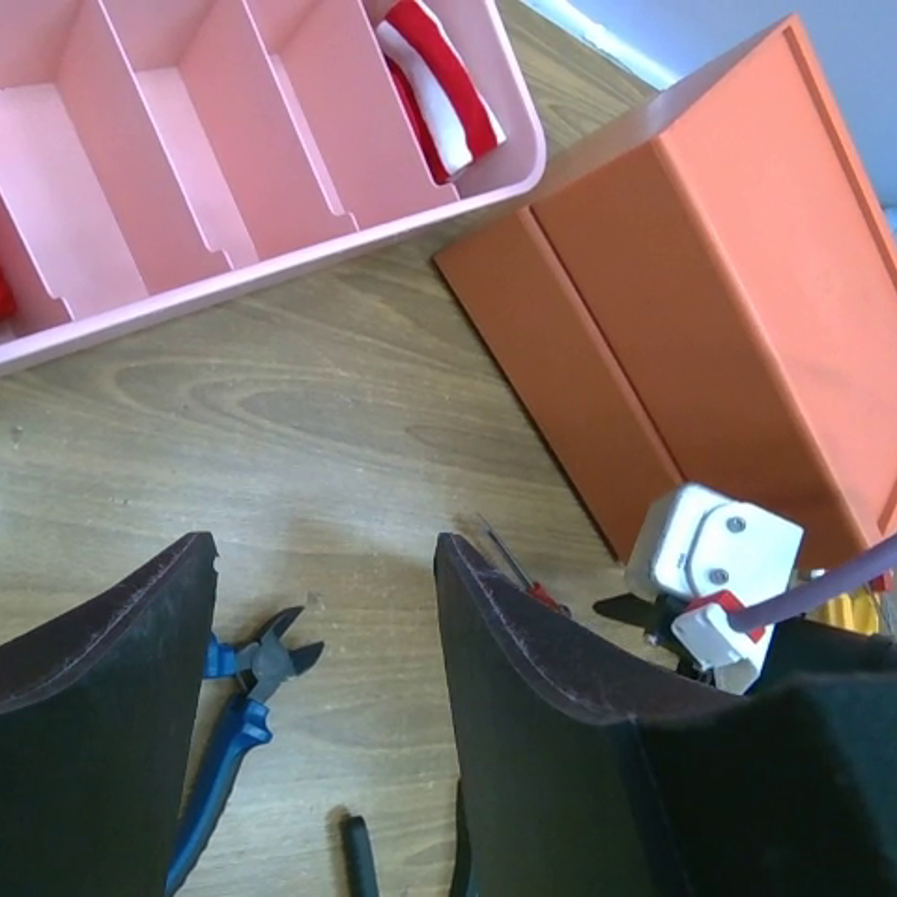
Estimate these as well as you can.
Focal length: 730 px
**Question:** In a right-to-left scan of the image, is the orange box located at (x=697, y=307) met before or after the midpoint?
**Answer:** before

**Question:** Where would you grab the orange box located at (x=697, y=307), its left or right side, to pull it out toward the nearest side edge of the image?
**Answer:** right

